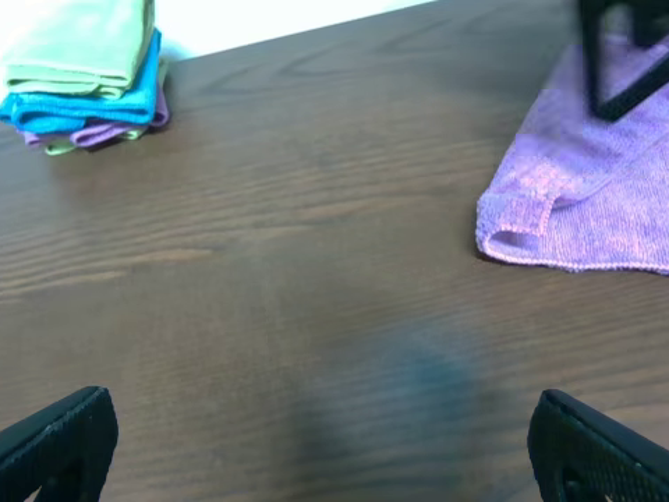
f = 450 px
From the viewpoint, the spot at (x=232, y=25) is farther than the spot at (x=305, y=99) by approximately 109 mm.
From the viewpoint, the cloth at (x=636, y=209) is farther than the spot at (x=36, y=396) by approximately 42 mm.
